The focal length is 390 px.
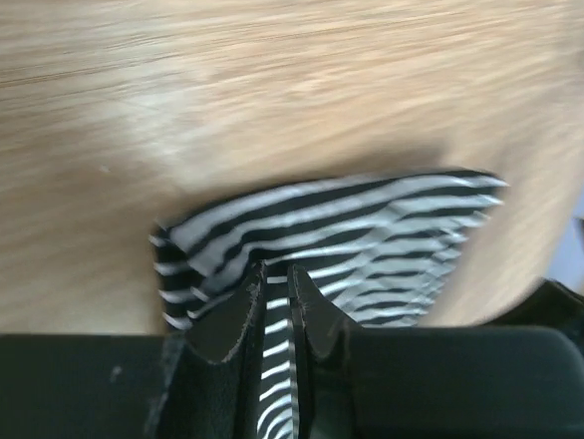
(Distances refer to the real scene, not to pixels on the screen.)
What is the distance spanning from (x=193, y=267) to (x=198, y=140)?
44 mm

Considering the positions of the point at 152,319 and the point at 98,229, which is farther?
the point at 152,319

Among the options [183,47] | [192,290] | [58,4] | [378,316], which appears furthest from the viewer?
[378,316]

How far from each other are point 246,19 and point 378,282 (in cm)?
14.8

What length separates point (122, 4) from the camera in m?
0.094

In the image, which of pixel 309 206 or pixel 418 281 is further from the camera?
pixel 418 281

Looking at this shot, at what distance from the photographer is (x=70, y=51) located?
0.300ft

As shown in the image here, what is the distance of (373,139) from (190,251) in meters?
0.098

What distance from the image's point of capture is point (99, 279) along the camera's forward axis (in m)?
0.121

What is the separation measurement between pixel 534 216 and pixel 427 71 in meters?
0.292

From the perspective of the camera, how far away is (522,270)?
0.466m

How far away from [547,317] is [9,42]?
27.0 centimetres

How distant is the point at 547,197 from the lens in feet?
1.327

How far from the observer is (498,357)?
1.29 inches

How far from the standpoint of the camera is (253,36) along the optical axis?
0.394ft

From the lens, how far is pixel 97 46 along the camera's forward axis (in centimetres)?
9.4

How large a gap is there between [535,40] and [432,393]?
11.12 inches

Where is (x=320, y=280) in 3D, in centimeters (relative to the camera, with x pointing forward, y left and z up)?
(18.1, -1.3, -2.8)

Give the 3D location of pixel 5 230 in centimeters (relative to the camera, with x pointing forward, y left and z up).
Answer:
(9.8, 7.3, -0.3)

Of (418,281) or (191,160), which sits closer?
(191,160)

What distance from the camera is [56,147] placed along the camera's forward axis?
98 mm

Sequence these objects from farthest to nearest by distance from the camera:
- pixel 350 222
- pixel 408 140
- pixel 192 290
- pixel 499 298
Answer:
1. pixel 499 298
2. pixel 408 140
3. pixel 350 222
4. pixel 192 290

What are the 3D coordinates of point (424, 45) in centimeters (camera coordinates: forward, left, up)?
(17.5, -5.9, 7.8)
